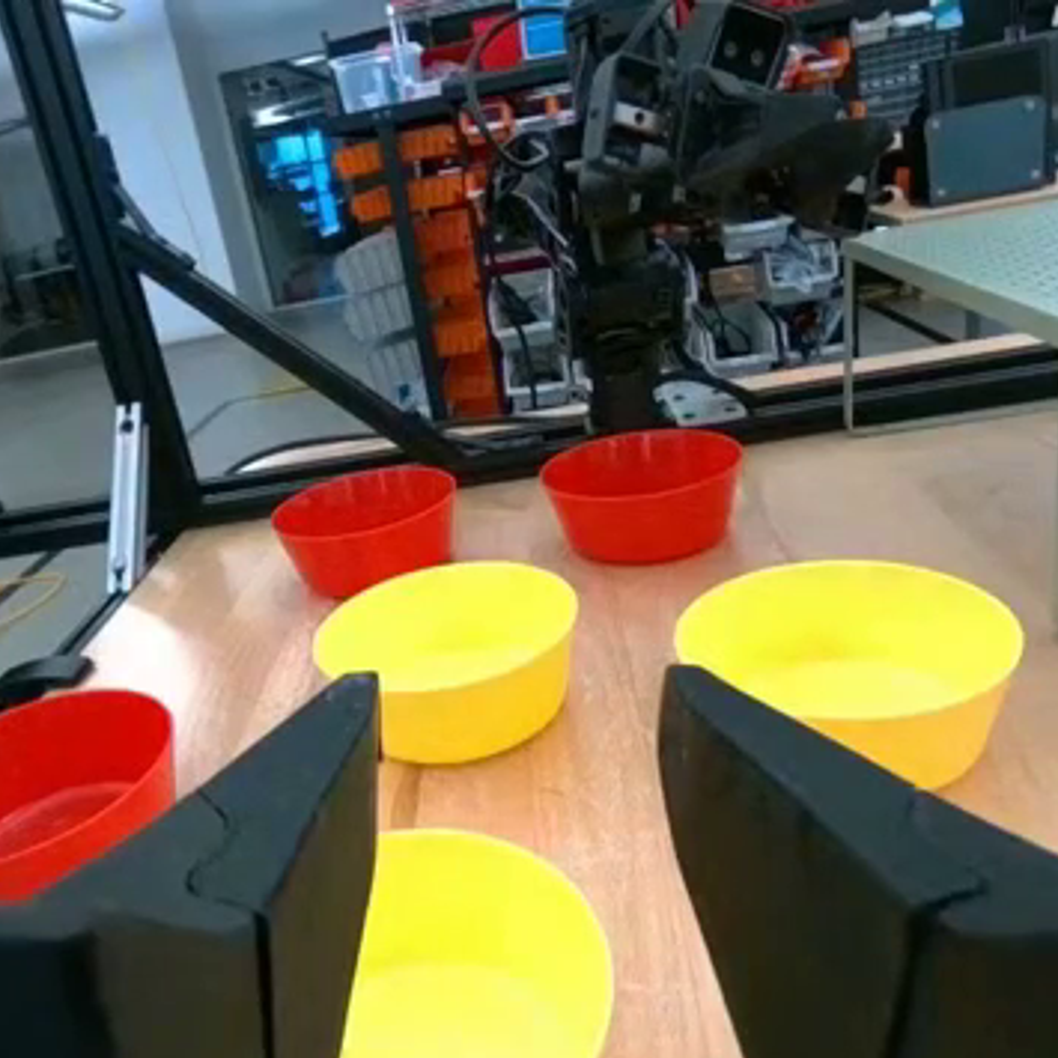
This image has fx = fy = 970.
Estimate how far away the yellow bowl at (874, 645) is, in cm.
38.3
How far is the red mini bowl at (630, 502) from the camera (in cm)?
53.8
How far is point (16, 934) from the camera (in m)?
0.034
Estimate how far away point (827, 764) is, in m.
0.079
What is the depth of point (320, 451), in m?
0.848
